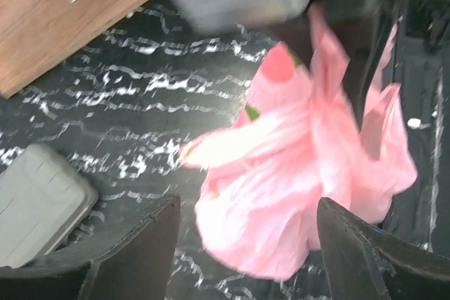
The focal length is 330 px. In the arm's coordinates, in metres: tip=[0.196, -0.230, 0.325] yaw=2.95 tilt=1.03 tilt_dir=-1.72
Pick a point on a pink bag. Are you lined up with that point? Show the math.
Pink bag: at (294, 157)
Going straight down, the gripper lands at: (258, 208)
Error right in the image ≈ 0.027 m
Error up in the image ≈ 0.035 m
Image right, in the arm's axes = (cos(yaw), sin(yaw)) = (cos(2.95), sin(2.95)) = (-0.982, 0.190)
Image up, in the arm's axes = (-sin(yaw), cos(yaw)) = (-0.190, -0.982)
Move = error right × image right + error up × image up = 0.027 × (-0.982, 0.190) + 0.035 × (-0.190, -0.982) = (-0.033, -0.029) m
Target = tip + move = (0.196, -0.230) + (-0.033, -0.029) = (0.163, -0.259) m
Length of the move = √((-0.033)² + (-0.029)²) = 0.044 m
Lined up (within 0.02 m)? 0.044 ≥ 0.02, so no
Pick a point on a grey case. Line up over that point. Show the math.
Grey case: at (38, 199)
Going straight down, the gripper lands at: (258, 208)
Error right in the image ≈ -0.305 m
Error up in the image ≈ 0.014 m
Image right, in the arm's axes = (cos(yaw), sin(yaw)) = (cos(2.95), sin(2.95)) = (-0.982, 0.190)
Image up, in the arm's axes = (-sin(yaw), cos(yaw)) = (-0.190, -0.982)
Move = error right × image right + error up × image up = -0.305 × (-0.982, 0.190) + 0.014 × (-0.190, -0.982) = (0.297, -0.072) m
Target = tip + move = (0.196, -0.230) + (0.297, -0.072) = (0.493, -0.302) m
Length of the move = √(0.297² + (-0.072)²) = 0.306 m
Lined up already (within 0.02 m)? 0.306 ≥ 0.02, so no
